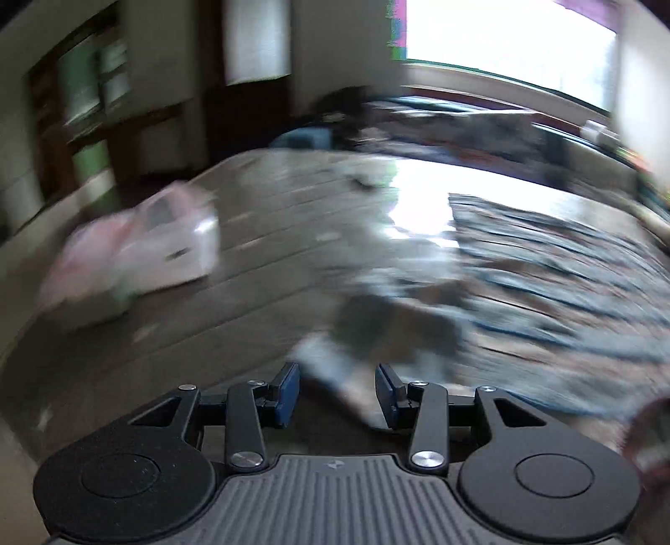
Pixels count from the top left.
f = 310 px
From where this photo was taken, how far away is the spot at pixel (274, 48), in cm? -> 197.5 centimeters
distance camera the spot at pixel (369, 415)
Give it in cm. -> 17.6 centimeters
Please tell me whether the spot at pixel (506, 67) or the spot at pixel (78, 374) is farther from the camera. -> the spot at pixel (506, 67)
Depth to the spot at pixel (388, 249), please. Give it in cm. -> 32.2 centimeters
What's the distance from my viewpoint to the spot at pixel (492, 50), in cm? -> 186.3 centimeters
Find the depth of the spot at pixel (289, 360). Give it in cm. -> 21.4 centimeters
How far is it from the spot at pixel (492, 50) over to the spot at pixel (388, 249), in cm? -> 291.0 centimeters
